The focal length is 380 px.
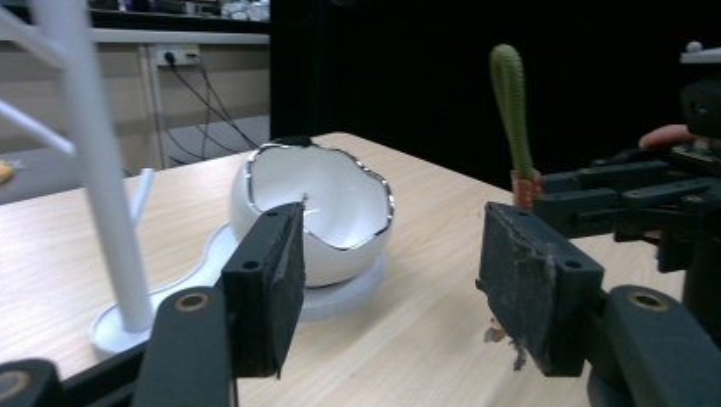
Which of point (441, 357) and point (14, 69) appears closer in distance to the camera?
point (441, 357)

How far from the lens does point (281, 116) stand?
1.465 m

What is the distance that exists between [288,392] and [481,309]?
0.179 meters

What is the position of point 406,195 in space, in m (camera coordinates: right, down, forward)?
(0.063, -0.011, 0.527)

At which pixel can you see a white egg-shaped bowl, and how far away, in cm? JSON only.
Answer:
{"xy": [316, 211], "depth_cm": 36.7}

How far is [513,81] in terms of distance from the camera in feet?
0.574

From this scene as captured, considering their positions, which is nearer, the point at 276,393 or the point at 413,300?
the point at 276,393

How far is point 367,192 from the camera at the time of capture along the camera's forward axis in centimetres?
35.1

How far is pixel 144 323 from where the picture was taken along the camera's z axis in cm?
26.1

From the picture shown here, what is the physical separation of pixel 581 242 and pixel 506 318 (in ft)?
1.411

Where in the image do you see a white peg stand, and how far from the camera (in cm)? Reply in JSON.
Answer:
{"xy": [88, 158], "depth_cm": 20.0}

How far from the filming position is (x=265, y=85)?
1.836m

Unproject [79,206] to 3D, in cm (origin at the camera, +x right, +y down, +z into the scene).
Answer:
(-31.3, 0.3, 42.3)

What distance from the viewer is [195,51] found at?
4.985ft

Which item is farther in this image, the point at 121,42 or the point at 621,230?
the point at 121,42

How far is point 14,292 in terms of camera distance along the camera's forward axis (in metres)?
0.300

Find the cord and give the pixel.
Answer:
[513, 99]

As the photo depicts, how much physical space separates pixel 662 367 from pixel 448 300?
11.78 inches

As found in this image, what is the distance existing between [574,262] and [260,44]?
188.5 cm

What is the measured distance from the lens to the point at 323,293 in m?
0.312
